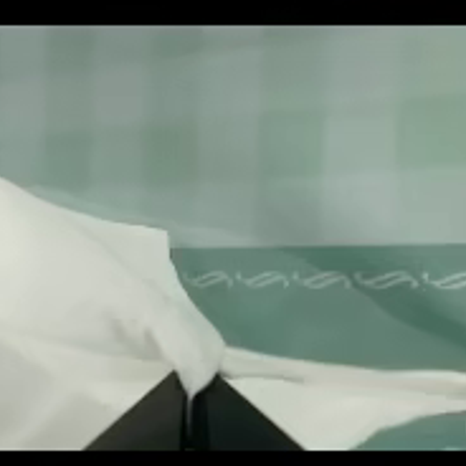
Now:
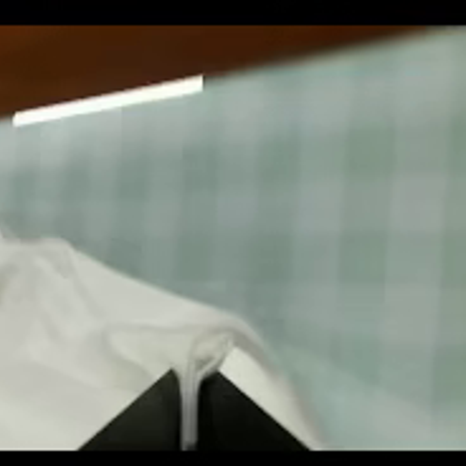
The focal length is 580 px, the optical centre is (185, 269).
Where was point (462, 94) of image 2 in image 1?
out of view
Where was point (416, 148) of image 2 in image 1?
out of view
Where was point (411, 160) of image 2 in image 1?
out of view
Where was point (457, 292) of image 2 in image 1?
out of view
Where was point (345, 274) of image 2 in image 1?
out of view
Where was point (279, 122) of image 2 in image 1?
out of view
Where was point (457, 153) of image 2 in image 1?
out of view
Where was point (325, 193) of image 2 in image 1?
out of view
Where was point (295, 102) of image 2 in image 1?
out of view
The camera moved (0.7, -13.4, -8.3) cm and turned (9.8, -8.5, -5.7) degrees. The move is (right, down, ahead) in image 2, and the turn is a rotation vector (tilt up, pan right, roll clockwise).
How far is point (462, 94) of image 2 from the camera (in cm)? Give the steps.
Match in image 1: out of view, so can't triangulate
Depth: about 41.8 cm
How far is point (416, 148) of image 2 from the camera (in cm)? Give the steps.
Match in image 1: out of view, so can't triangulate
Depth: about 43.3 cm
